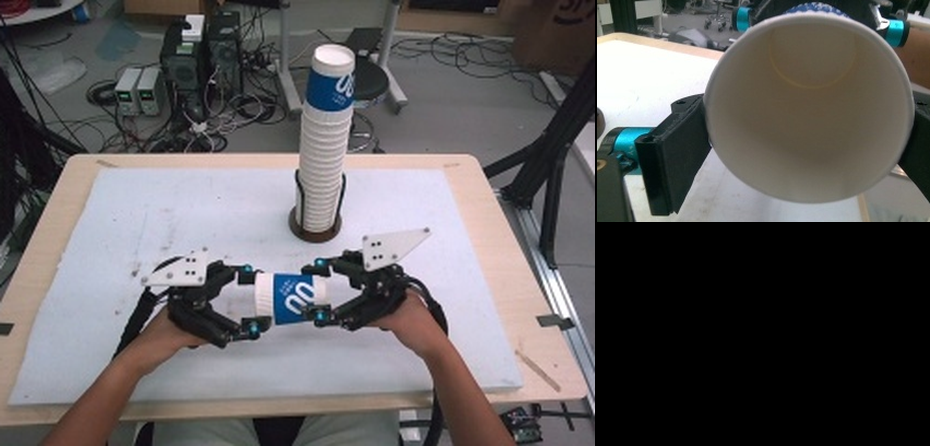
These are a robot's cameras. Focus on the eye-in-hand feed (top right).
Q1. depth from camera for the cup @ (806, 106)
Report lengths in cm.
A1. About 13.9cm from the camera.

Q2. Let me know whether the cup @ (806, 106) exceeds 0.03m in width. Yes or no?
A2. yes

